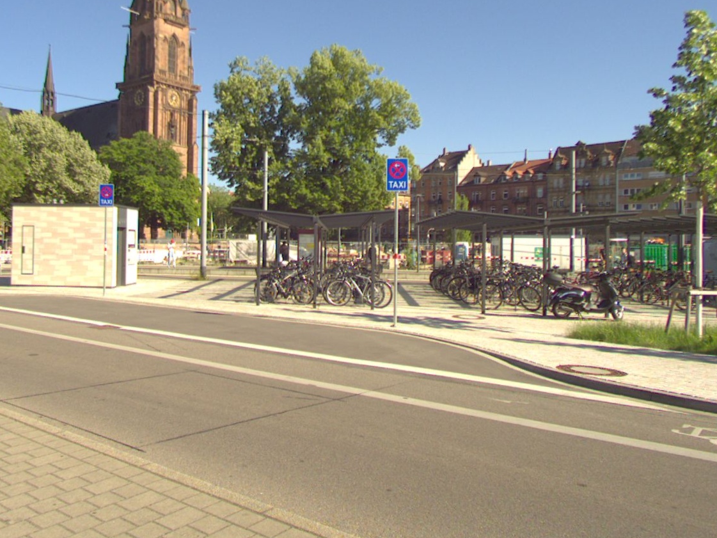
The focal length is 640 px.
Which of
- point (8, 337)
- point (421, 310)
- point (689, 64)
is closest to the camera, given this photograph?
point (8, 337)

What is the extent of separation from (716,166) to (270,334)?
798 centimetres

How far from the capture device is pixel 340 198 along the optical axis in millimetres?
57348

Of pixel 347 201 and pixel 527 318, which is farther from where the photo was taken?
pixel 347 201

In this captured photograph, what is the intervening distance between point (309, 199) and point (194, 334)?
47.7 m

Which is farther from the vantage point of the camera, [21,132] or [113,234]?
[21,132]

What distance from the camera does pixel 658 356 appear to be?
10.3 meters

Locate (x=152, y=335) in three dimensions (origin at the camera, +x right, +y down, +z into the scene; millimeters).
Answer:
(-3660, 1159, 11036)

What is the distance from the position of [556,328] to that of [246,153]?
49.8 meters

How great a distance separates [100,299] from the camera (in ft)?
57.2

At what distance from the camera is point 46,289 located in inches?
830

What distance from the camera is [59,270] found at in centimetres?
2104

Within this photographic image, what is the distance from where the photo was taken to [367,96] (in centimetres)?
6134

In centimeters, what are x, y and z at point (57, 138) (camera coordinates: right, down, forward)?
(-3385, -1420, 6745)

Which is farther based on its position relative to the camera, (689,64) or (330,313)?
(330,313)

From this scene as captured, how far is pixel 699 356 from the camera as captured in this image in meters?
10.5

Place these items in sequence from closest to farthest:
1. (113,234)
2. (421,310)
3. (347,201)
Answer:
(421,310), (113,234), (347,201)

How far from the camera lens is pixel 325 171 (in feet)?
209

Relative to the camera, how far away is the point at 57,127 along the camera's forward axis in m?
69.2

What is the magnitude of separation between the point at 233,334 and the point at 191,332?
77cm

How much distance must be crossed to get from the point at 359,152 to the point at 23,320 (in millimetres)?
47610

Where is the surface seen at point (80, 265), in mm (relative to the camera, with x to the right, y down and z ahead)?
(-9618, -80, 21078)

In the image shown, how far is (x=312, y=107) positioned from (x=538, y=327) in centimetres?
4778
